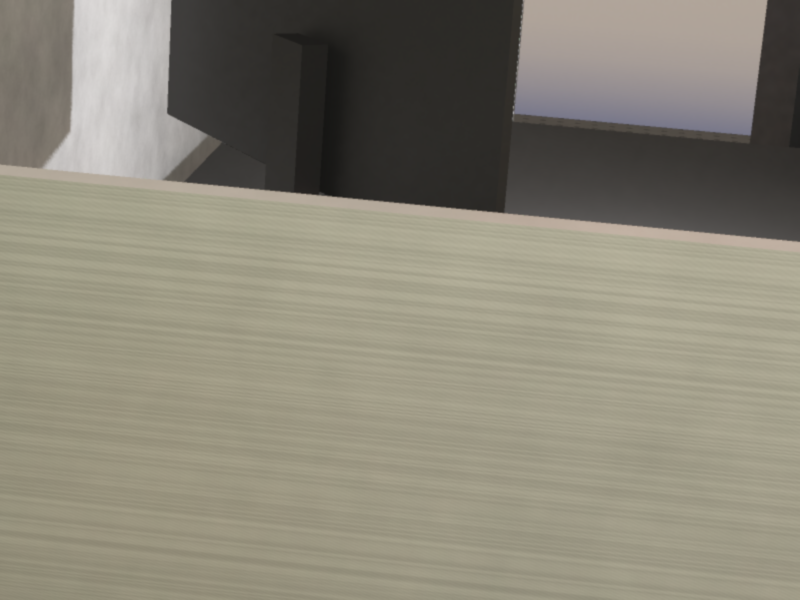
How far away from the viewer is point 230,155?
2.518 m

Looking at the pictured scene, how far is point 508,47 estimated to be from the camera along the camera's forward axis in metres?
1.471

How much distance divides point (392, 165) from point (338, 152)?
0.299ft

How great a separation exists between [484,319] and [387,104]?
2.212 feet

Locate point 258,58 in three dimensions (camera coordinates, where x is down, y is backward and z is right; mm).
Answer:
(-219, -1822, -128)

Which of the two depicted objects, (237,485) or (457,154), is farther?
(457,154)

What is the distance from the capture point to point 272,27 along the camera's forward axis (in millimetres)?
1793

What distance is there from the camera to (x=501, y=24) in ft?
4.843

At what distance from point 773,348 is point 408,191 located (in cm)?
67.8

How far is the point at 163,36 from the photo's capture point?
94.12 inches

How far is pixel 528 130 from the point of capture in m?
2.794

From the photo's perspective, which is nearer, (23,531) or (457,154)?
(23,531)

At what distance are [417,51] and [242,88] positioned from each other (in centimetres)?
31.7

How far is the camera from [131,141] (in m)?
2.281

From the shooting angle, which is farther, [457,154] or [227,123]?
[227,123]

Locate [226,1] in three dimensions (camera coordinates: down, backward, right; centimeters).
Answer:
(-27.8, -186.9, -16.2)

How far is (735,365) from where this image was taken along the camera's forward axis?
38.22 inches
